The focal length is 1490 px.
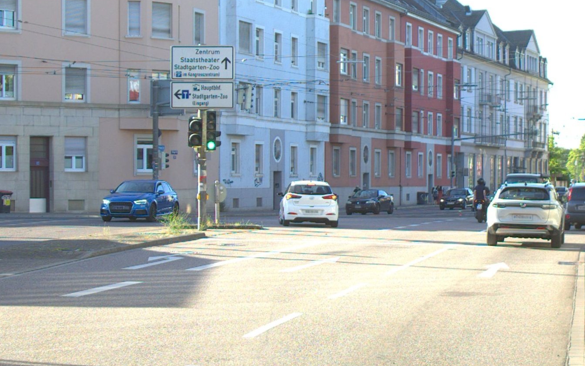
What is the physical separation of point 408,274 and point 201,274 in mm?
3367

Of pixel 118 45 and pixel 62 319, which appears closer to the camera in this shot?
pixel 62 319

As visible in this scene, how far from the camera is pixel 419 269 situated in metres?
25.3

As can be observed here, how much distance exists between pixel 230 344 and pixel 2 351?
2037mm

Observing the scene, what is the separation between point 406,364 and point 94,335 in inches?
134

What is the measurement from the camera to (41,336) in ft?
46.4

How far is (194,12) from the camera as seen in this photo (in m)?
76.9

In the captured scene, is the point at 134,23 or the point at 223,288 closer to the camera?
the point at 223,288

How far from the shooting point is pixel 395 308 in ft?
57.7

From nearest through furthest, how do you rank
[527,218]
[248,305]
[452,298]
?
[248,305]
[452,298]
[527,218]

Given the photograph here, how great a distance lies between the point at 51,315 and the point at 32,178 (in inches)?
2206

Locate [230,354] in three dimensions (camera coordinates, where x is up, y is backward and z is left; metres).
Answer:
(-1.45, -12.74, 0.53)

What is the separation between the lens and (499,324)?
1592 centimetres

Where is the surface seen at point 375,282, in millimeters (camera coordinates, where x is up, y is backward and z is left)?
(-1445, -21819, -1218)

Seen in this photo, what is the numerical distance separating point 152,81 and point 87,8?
4795 millimetres

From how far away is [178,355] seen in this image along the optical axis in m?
12.7

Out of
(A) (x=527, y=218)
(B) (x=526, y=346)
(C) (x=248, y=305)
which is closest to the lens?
(B) (x=526, y=346)

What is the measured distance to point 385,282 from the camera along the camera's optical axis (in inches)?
857

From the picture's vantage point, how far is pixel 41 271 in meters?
23.0

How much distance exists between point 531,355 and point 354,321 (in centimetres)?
312

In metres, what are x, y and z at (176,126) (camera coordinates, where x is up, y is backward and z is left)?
(2.86, -75.97, 5.92)

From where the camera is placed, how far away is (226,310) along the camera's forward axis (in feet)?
55.1

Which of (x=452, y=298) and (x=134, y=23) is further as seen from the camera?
(x=134, y=23)
